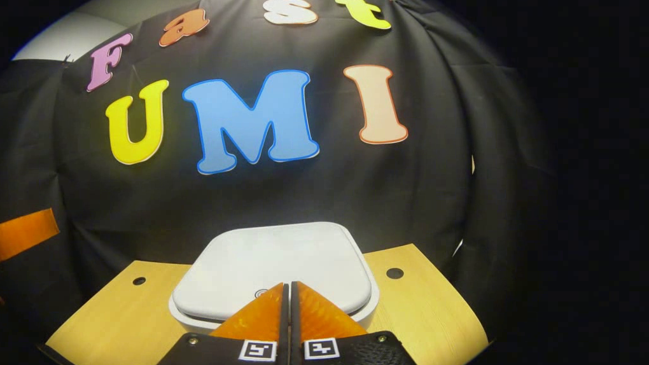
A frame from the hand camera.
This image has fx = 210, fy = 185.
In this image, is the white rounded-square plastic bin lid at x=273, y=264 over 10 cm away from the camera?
yes
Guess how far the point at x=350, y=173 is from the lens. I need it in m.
about 0.587 m
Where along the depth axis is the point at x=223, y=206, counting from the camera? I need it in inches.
about 20.3 in
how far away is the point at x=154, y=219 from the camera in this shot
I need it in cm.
about 46.8 cm
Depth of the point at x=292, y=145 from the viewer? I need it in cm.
about 52.3 cm
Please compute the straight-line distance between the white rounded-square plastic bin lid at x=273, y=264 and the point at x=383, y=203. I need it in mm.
about 502 mm
